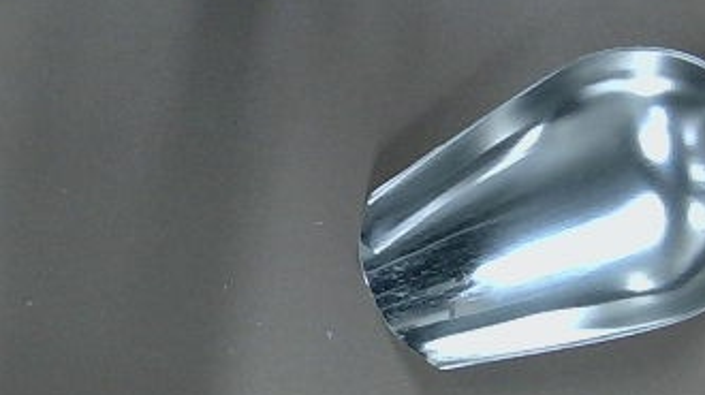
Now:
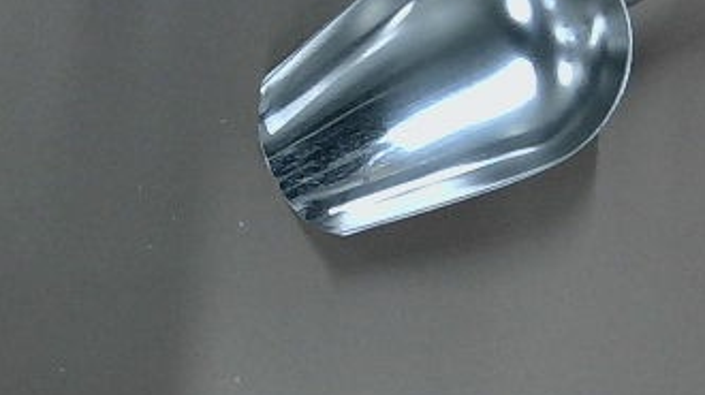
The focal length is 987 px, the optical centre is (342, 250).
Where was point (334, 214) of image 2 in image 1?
[433, 347]
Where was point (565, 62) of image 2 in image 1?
[699, 206]
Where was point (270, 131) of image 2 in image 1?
[373, 249]
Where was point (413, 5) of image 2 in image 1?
[542, 128]
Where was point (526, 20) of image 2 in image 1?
[662, 156]
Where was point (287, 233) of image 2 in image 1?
[377, 349]
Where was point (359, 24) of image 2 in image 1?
[481, 143]
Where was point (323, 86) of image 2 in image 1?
[435, 205]
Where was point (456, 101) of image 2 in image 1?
[577, 235]
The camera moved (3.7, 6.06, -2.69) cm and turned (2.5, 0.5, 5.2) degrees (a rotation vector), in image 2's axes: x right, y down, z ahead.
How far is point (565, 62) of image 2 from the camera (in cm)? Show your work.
Same point in image 1: (699, 206)
Lens distortion: small
With the camera's turn undone = (699, 206) rotated by (-2.5, -0.5, -5.2) degrees = (685, 217)
Parallax in y = 217 - 62 = 155 px
Pixels from centre = 217 - 250 = -33 px
Depth = (focal length * move down - pixels from centre * move ahead) / parallax = (987 * 6.06 - (-33) * (-2.69)) / 155 = (5981.22 - 88.77) / 155 = 5892.45 / 155 = 38.0 cm
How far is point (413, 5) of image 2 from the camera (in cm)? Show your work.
Same point in image 1: (542, 128)
Lens distortion: small
With the camera's turn undone = (542, 128) rotated by (-2.5, -0.5, -5.2) degrees = (522, 155)
Parallax in y = 155 - 5 = 150 px
Pixels from centre = 155 - 250 = -95 px
Depth = (focal length * move down - pixels from centre * move ahead) / parallax = (987 * 6.06 - (-95) * (-2.69)) / 150 = (5981.22 - 255.55) / 150 = 5725.67 / 150 = 38.2 cm
